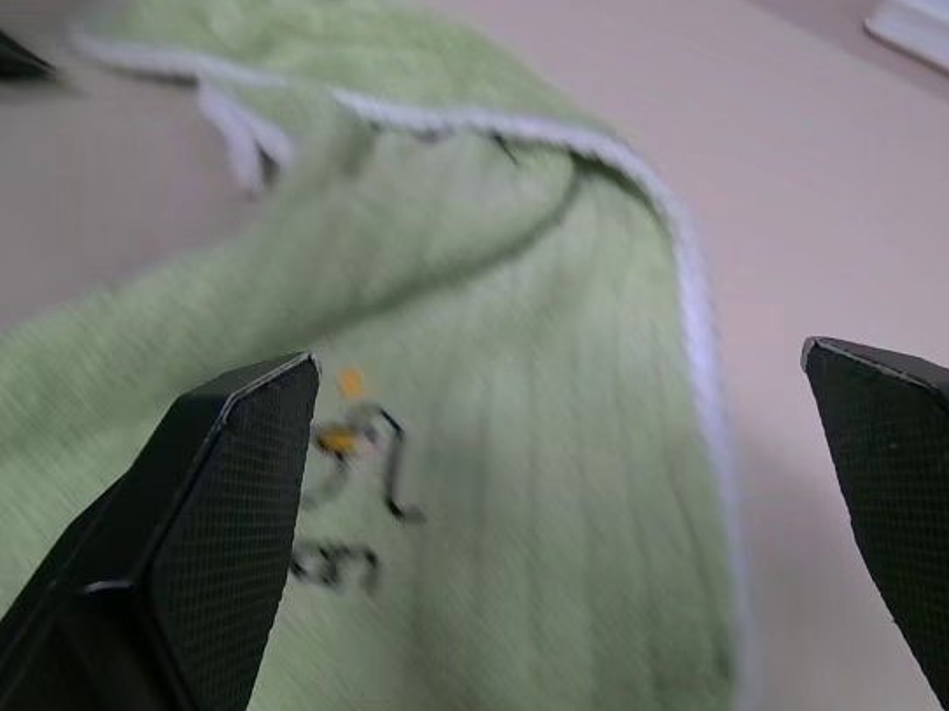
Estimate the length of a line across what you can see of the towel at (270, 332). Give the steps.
Actual span: about 18.6 cm
Edges: (2, 332), (711, 332)
Apparent span = 711 - 2 = 709 px
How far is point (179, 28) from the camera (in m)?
0.299
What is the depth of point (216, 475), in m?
0.067
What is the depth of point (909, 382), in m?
0.078
